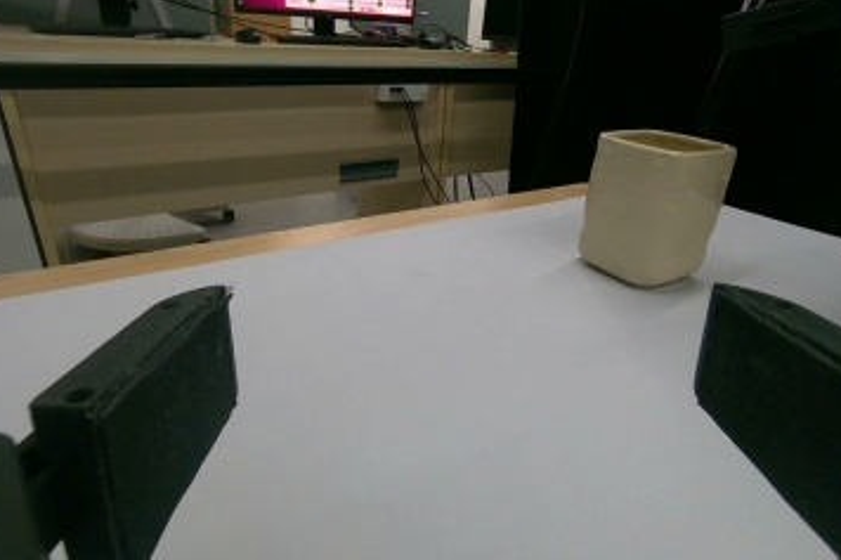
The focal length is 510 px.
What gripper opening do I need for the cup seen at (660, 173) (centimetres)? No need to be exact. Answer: 10cm
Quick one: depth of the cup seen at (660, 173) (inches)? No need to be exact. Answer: 14in
